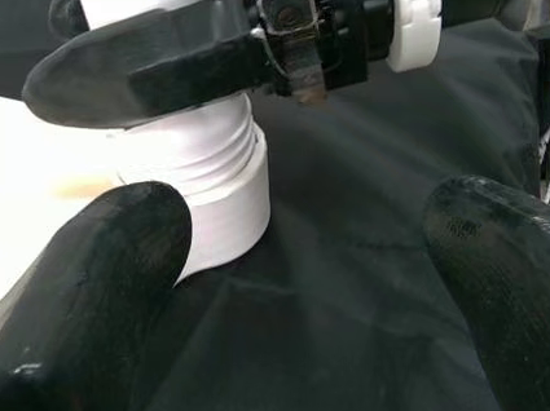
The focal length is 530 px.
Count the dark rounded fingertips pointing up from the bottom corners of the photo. Two
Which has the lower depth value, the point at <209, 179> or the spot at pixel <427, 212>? The spot at pixel <427, 212>
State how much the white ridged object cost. Can't tell from the photo
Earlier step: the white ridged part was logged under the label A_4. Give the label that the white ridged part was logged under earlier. It was logged under the label A_4.
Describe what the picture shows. Dark, rounded gripper fingers are close to a white cylindrical object with ridges, with a black mechanical part above and dark, wrinkled material behind.
